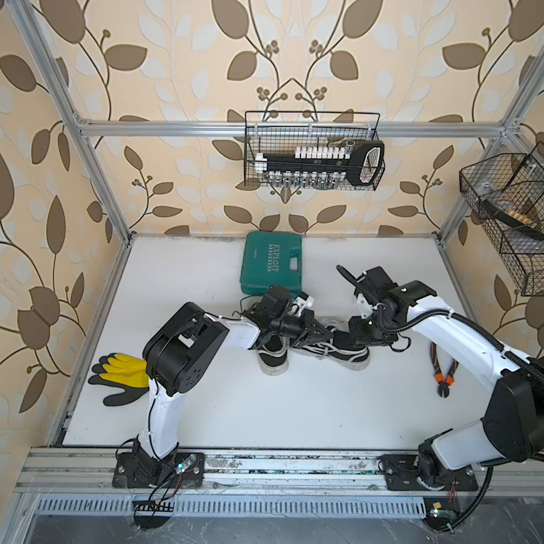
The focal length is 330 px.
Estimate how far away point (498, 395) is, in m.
0.443
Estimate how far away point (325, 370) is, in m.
0.910
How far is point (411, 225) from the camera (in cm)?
123.3
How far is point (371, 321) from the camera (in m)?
0.726
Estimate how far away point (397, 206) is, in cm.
116.0
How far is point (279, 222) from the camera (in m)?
1.229
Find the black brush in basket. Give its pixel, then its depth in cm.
(508, 212), 76.6 cm
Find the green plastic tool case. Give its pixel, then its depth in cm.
(271, 259), 109.2 cm
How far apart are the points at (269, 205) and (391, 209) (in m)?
0.429
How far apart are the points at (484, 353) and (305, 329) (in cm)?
39.1
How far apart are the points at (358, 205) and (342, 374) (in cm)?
58.2
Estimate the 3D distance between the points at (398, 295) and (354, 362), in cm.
32.2
